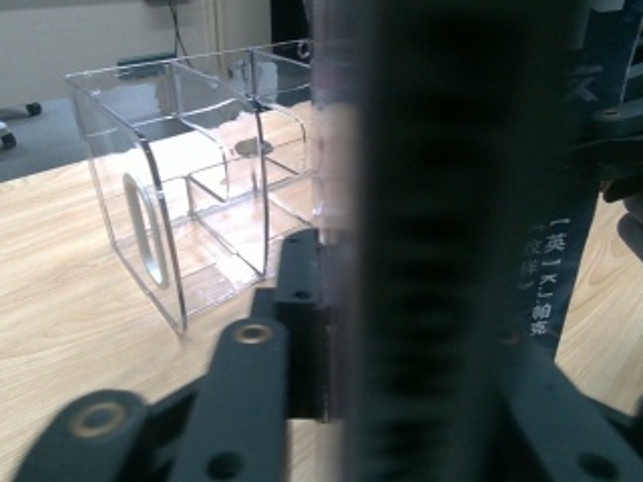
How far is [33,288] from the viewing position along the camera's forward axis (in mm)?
322

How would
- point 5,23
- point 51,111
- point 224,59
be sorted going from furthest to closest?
point 51,111
point 5,23
point 224,59

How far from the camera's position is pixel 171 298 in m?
0.289

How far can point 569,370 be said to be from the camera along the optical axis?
1.008 feet

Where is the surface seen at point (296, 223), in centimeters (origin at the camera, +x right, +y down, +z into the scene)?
(-2.4, -1.6, 41.6)

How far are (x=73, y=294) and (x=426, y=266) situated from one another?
340mm

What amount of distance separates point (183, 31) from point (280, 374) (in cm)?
173.4

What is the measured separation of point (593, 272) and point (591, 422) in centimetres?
39.9

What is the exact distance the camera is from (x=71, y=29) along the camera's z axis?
1.286 metres

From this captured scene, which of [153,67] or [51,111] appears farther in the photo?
[51,111]

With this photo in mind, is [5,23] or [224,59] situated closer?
[224,59]

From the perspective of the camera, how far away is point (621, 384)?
30.2 centimetres

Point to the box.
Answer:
[179, 189]

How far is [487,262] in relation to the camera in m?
0.047

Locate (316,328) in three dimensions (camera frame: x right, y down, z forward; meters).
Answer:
(-0.001, 0.017, 0.083)

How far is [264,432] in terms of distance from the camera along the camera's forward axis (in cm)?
5.3

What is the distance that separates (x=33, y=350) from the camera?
0.278 meters

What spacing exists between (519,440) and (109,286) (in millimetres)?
333
